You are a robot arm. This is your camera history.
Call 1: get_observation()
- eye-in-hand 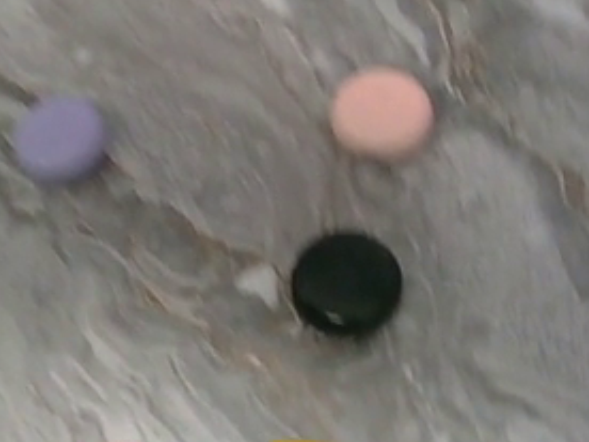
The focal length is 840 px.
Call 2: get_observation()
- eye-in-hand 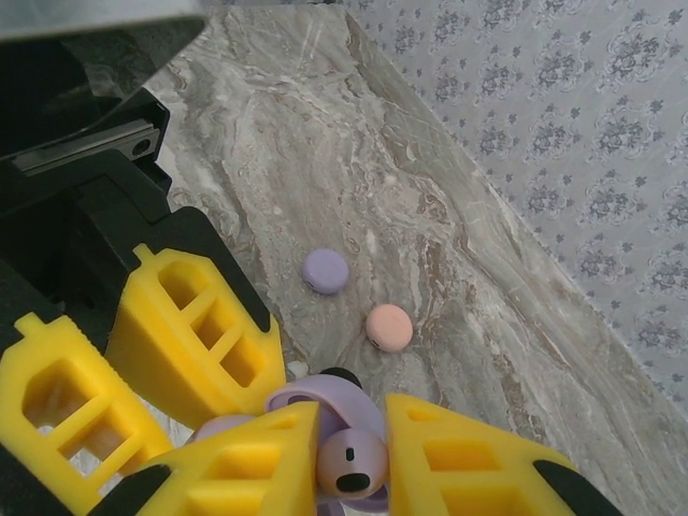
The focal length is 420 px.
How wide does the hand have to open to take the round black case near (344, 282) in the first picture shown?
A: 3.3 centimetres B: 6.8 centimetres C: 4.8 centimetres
C
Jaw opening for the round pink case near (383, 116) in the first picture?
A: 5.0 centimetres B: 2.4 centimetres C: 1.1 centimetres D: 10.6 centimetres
A
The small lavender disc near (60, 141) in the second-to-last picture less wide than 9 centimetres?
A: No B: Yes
B
